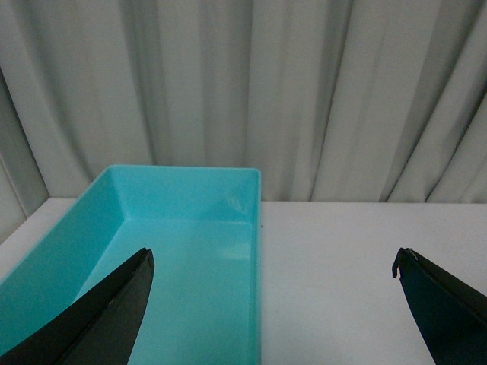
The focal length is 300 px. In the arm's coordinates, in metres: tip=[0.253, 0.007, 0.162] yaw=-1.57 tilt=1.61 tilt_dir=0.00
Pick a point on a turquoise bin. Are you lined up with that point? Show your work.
Turquoise bin: at (195, 214)
Going straight down, the gripper lands: below the picture
Gap right in the picture: about -0.083 m
Gap up in the picture: about 0.353 m
Picture right, in the arm's axes = (cos(yaw), sin(yaw)) = (cos(-1.57), sin(-1.57)) = (0.001, -1.000)
Picture up, in the arm's axes = (-sin(yaw), cos(yaw)) = (1.000, 0.001)
Move = gap right * picture right + gap up * picture up = -0.083 * (0.001, -1.000) + 0.353 * (1.000, 0.001) = (0.353, 0.083) m
Goal = tip + move = (0.253, 0.007) + (0.353, 0.083) = (0.606, 0.090) m
Distance to move = sqrt(0.353^2 + 0.083^2) = 0.363 m
Lined up (within 0.02 m)? 0.363 >= 0.02, so no
